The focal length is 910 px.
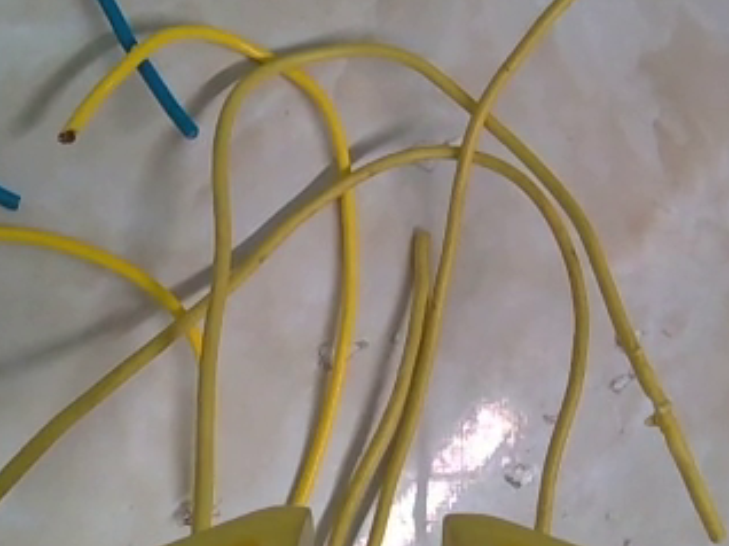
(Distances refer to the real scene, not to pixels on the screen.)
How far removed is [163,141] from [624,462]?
0.136 metres

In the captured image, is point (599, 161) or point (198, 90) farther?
point (599, 161)

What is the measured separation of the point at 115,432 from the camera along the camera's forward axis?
0.569ft

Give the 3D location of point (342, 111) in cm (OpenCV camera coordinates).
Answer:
(-0.5, -3.6, 20.2)

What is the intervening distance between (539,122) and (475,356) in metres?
0.062

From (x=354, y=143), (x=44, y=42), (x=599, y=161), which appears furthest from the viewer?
(x=599, y=161)

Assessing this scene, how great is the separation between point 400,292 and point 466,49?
63 mm

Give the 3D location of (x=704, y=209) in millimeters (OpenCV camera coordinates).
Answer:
(94, -18, 247)

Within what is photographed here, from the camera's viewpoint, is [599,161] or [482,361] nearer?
[482,361]

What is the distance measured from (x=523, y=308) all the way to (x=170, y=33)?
4.06 inches

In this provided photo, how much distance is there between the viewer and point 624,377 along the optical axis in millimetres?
229

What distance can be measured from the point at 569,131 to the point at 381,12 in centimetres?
5.9

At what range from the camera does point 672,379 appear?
0.773 ft

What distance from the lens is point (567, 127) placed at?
0.753ft

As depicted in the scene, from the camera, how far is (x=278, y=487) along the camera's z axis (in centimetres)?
18.7

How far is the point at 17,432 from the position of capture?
166 mm

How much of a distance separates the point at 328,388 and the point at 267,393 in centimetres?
1.3

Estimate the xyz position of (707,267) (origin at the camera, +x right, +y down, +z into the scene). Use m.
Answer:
(0.094, -0.002, 0.245)

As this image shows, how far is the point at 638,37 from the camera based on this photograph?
244 mm

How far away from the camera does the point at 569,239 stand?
22.4 centimetres

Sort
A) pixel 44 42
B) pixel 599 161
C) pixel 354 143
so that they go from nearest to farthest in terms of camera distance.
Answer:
pixel 44 42, pixel 354 143, pixel 599 161

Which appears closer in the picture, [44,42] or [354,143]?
[44,42]

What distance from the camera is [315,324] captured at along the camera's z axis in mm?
194
